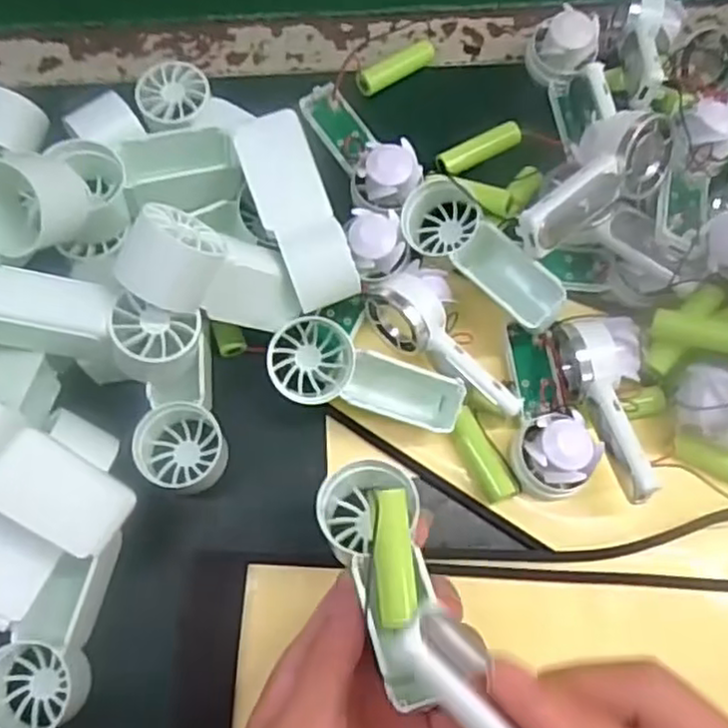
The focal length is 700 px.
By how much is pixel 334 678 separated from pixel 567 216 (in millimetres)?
223

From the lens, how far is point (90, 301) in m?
0.308

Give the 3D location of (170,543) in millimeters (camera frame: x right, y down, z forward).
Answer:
(-98, 91, 356)

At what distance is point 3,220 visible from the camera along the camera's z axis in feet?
1.026

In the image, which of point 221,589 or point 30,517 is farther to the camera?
point 221,589

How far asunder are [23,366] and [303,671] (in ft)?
0.604

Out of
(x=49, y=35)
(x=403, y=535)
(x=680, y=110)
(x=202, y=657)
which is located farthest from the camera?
(x=49, y=35)

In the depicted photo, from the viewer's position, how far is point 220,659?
1.077ft

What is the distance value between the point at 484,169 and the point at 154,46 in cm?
21.4

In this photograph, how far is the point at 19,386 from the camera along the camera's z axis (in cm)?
31.2

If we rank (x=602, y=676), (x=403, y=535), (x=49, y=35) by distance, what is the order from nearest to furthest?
(x=602, y=676), (x=403, y=535), (x=49, y=35)

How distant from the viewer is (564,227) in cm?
33.3

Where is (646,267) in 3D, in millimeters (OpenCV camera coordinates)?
(142, -48, 355)

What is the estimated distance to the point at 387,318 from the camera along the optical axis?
1.197 ft

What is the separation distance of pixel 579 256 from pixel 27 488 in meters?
0.292

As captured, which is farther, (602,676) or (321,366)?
(321,366)

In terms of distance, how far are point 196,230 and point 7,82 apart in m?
0.210

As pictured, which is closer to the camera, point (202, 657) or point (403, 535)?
point (403, 535)

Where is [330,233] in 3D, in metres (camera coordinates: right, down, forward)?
(-0.016, -0.063, 0.339)

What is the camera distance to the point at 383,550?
26.4cm

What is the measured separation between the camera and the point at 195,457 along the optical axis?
353 mm

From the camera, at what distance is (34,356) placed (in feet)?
1.069

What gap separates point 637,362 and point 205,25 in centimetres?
32.8
